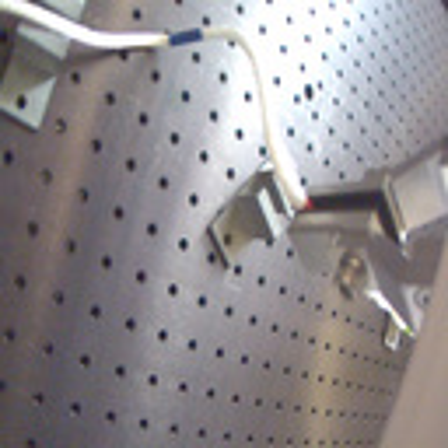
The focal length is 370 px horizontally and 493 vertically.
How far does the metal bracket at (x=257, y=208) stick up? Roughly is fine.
3 cm
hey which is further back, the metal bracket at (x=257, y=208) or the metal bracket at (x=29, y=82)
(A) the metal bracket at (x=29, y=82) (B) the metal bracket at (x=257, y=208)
(B) the metal bracket at (x=257, y=208)
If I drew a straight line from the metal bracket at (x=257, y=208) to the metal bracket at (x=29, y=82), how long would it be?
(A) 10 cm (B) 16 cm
(B) 16 cm
